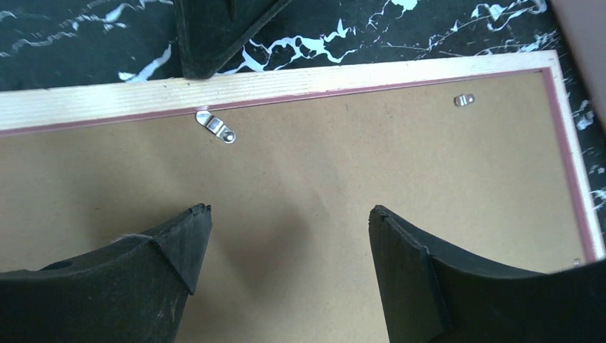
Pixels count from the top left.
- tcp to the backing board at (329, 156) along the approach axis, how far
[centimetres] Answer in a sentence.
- The backing board is 4.7 cm ahead.
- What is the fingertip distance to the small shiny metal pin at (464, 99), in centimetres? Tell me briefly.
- Roughly 17.8 cm.
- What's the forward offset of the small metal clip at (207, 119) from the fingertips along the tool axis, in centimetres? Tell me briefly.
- Roughly 4.4 cm.
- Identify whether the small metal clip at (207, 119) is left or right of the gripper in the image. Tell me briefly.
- Going by the photo, left.
